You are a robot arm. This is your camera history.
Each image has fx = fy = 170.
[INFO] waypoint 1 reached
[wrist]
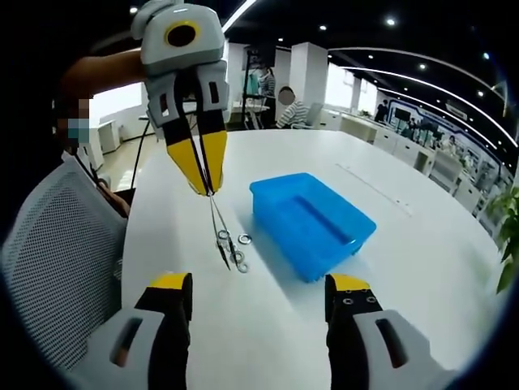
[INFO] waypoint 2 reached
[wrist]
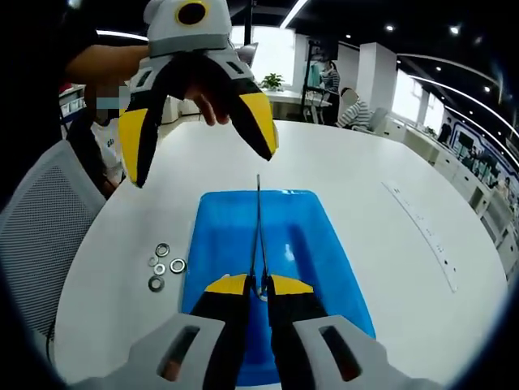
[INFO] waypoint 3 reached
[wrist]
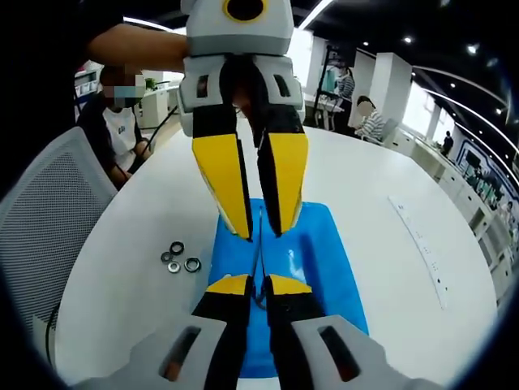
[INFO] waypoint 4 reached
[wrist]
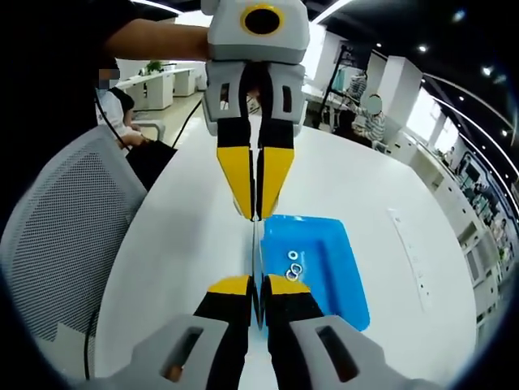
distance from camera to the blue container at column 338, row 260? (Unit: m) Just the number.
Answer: 0.226
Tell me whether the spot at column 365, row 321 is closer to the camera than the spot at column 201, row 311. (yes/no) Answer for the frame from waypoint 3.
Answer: No.
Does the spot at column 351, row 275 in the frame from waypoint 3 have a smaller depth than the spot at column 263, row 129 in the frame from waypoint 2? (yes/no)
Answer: No.
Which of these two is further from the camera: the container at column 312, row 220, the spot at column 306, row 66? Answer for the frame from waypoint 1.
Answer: spot at column 306, row 66
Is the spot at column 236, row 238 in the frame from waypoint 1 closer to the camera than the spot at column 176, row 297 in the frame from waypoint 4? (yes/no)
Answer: No.
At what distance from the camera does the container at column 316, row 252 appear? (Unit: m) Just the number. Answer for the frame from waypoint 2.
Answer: 0.158
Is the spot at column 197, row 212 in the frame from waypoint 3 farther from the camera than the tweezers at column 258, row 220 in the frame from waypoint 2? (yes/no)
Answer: Yes.
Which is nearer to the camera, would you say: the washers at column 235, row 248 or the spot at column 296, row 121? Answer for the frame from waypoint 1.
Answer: washers at column 235, row 248
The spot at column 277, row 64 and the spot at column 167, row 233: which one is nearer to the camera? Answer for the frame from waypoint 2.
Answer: spot at column 167, row 233
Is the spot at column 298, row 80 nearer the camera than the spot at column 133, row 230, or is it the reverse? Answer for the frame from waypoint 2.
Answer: spot at column 133, row 230
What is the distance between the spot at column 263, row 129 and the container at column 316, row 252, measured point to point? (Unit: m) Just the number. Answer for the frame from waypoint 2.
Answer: 0.126
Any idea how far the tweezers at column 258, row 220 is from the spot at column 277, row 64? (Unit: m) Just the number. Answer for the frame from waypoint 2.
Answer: 4.234
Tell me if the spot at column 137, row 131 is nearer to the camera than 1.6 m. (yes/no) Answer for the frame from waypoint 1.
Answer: No.
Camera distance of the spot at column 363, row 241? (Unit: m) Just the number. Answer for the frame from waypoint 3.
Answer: 0.222
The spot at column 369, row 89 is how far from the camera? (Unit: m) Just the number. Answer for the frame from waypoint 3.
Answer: 3.009
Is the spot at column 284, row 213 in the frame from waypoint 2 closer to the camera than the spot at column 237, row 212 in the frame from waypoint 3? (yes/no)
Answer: No.
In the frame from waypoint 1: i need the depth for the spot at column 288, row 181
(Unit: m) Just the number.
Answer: 0.298
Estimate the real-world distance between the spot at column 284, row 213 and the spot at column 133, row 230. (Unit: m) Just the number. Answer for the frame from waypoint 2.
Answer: 0.202
